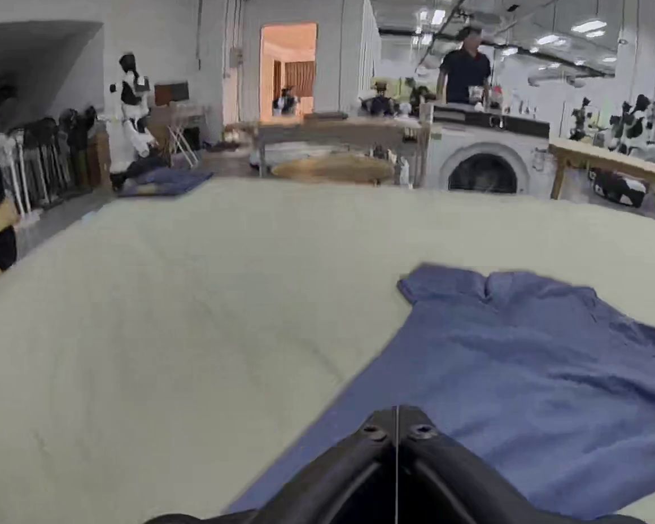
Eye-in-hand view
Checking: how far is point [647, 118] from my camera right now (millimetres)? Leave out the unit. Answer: 2313
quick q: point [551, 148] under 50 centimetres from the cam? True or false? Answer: False
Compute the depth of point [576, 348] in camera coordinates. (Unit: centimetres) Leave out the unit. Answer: 29.9
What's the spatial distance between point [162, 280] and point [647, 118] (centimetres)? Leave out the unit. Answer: 488.7
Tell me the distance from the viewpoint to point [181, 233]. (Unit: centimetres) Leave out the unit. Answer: 65.4
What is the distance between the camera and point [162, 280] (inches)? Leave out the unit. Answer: 19.1
